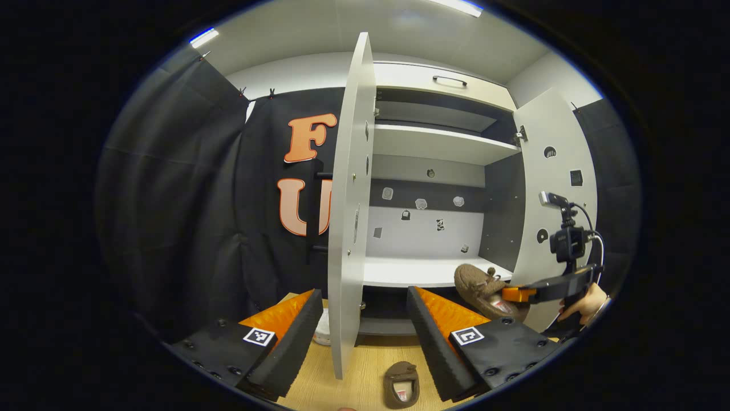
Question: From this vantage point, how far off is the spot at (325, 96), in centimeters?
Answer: 95.8 cm.

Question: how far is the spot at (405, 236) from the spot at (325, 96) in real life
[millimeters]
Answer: 1070 mm.

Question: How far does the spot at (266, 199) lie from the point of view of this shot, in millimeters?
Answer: 937 mm.

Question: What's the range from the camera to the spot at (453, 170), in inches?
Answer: 30.0 in.

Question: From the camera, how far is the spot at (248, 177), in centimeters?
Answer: 88.2 cm.

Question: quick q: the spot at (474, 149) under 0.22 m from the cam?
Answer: Nope.

